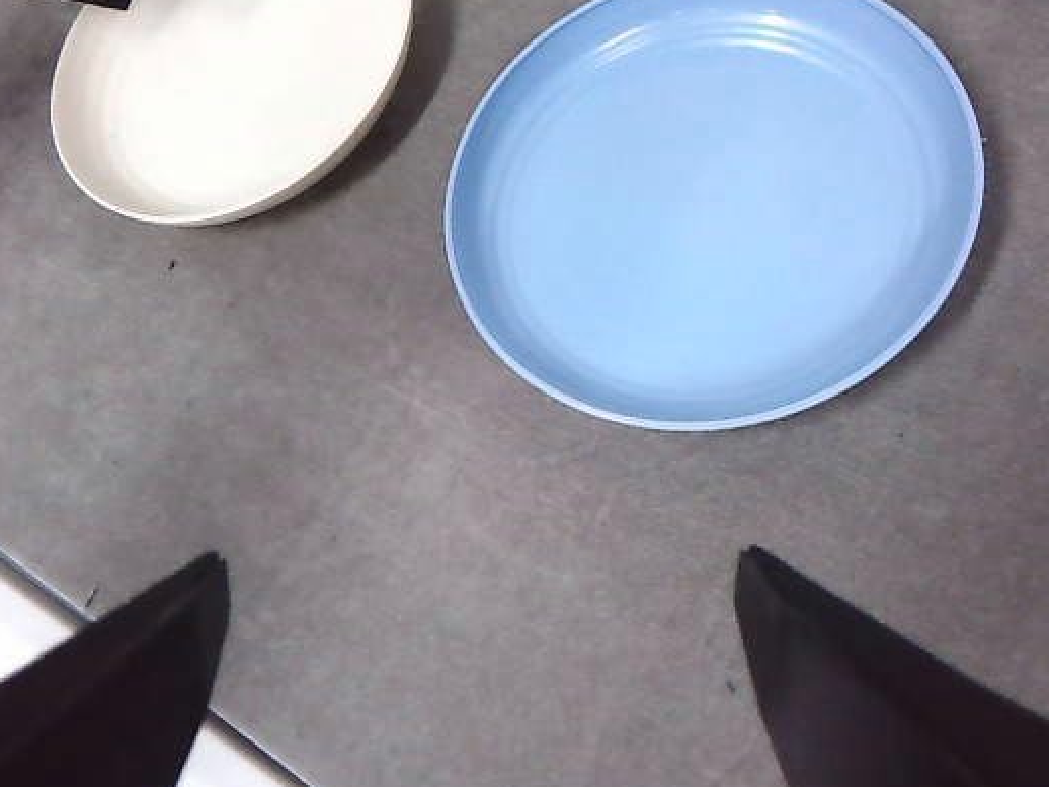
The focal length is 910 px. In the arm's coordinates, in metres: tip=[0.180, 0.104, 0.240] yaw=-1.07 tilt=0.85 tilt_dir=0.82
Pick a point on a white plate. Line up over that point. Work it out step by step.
White plate: pixel (207, 100)
Spot straight below the gripper: (698, 702)
Offset right in the image ≈ -0.217 m
Offset up in the image ≈ 0.292 m
Image right, in the arm's axes = (cos(yaw), sin(yaw)) = (cos(-1.07), sin(-1.07)) = (0.480, -0.877)
Image up, in the arm's axes = (-sin(yaw), cos(yaw)) = (0.877, 0.480)
Move = offset right × image right + offset up × image up = -0.217 × (0.480, -0.877) + 0.292 × (0.877, 0.480) = (0.152, 0.330) m
Target = tip + move = (0.180, 0.104) + (0.152, 0.330) = (0.332, 0.434) m
Distance to move = √(0.152² + 0.330²) = 0.363 m
Lined up before moving (within 0.02 m)? 0.363 ≥ 0.02, so no
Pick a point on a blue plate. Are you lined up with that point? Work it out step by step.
Blue plate: pixel (715, 187)
Spot straight below the gripper: (698, 702)
Offset right in the image ≈ 0.026 m
Offset up in the image ≈ 0.194 m
Image right, in the arm's axes = (cos(yaw), sin(yaw)) = (cos(-1.07), sin(-1.07)) = (0.480, -0.877)
Image up, in the arm's axes = (-sin(yaw), cos(yaw)) = (0.877, 0.480)
Move = offset right × image right + offset up × image up = 0.026 × (0.480, -0.877) + 0.194 × (0.877, 0.480) = (0.183, 0.070) m
Target = tip + move = (0.180, 0.104) + (0.183, 0.070) = (0.363, 0.174) m
Distance to move = √(0.183² + 0.070²) = 0.196 m
Lined up (within 0.02 m)? 0.196 ≥ 0.02, so no
